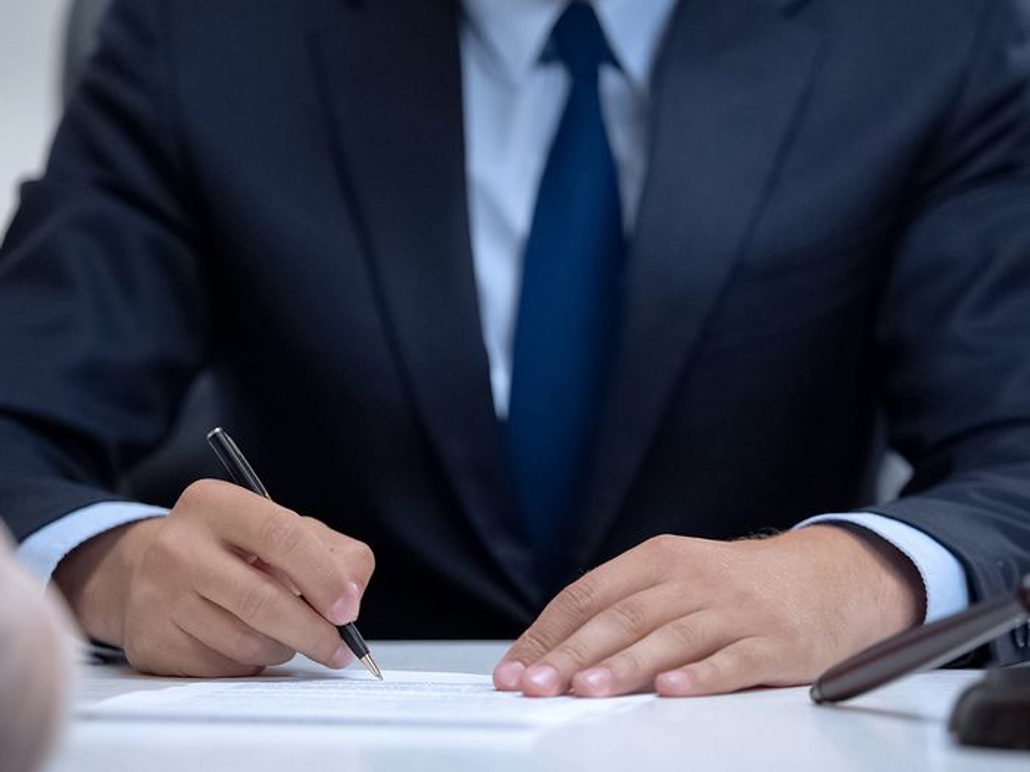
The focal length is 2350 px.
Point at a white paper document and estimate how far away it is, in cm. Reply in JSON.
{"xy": [359, 702], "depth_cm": 94.2}
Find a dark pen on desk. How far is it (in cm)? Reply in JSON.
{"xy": [258, 487], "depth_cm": 109.7}
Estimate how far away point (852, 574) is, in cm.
110.2
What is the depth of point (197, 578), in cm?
108.7
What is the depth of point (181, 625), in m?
1.088
